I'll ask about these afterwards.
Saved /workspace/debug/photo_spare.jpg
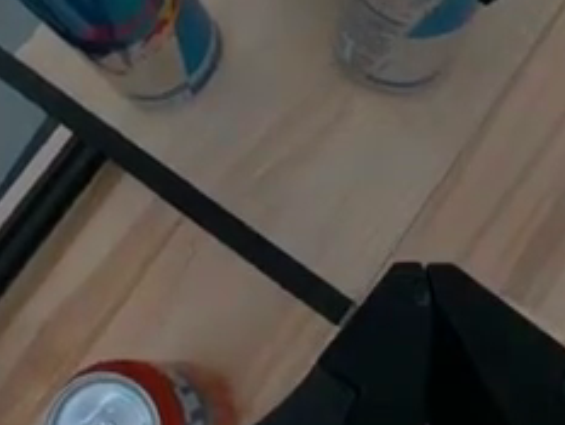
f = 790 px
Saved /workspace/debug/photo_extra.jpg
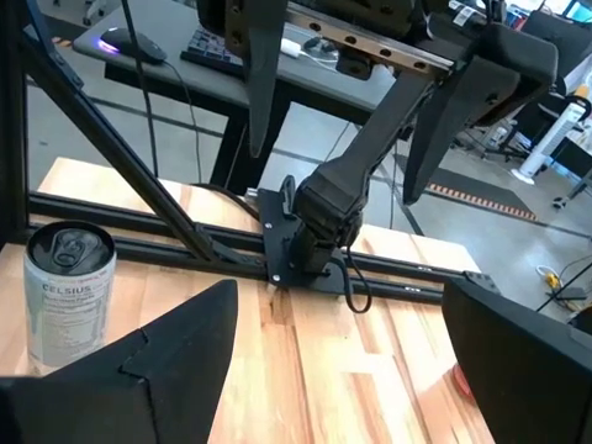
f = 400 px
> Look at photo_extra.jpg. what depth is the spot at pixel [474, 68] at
Seen from the camera, the spot at pixel [474, 68] lies at a depth of 0.194 m.
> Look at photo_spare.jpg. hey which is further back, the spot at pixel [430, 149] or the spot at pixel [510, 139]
Comparing the spot at pixel [510, 139] and the spot at pixel [430, 149], the more distant object is the spot at pixel [510, 139].
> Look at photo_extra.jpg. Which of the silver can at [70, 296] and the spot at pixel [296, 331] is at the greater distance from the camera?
Checking the silver can at [70, 296] against the spot at pixel [296, 331], the farther from the camera turns out to be the spot at pixel [296, 331].
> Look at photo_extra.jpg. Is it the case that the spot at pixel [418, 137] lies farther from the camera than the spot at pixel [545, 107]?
No.
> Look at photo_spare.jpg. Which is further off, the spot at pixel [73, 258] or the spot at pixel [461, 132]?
As for the spot at pixel [73, 258] and the spot at pixel [461, 132], the farther away is the spot at pixel [73, 258].
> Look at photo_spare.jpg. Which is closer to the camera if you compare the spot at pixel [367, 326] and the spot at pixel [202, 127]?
The spot at pixel [367, 326] and the spot at pixel [202, 127] differ in depth, and the closer of them is the spot at pixel [367, 326].
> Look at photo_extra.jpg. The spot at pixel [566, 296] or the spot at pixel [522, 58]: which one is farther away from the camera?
Between the spot at pixel [566, 296] and the spot at pixel [522, 58], the object deeper in the scene is the spot at pixel [566, 296].
